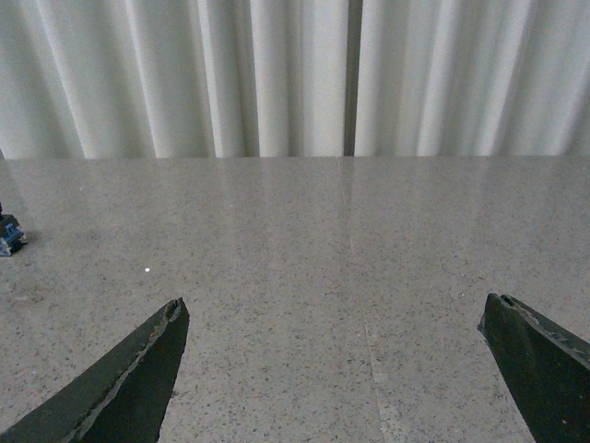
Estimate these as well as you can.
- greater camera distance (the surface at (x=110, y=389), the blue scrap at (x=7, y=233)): the blue scrap at (x=7, y=233)
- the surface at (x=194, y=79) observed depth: 68.0cm
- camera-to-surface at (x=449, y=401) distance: 25.5cm
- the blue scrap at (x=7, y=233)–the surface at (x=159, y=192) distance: 19.9cm
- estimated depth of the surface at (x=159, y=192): 55.7cm
